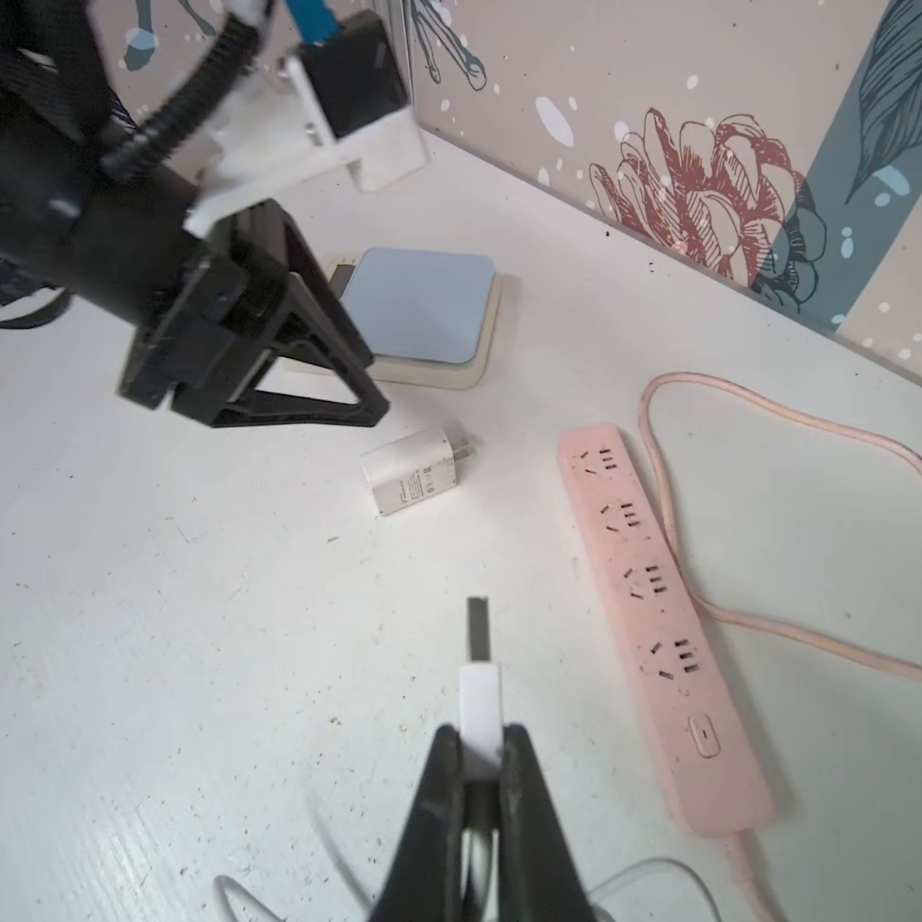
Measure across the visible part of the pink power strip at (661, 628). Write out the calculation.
Real size ≈ 4.7 cm
Endpoints: (621, 645), (697, 615)
Apparent size = √((697 − 621)² + (645 − 615)²) = 82 px
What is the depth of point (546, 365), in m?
0.45
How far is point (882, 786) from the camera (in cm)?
26.9
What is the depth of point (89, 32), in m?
0.15
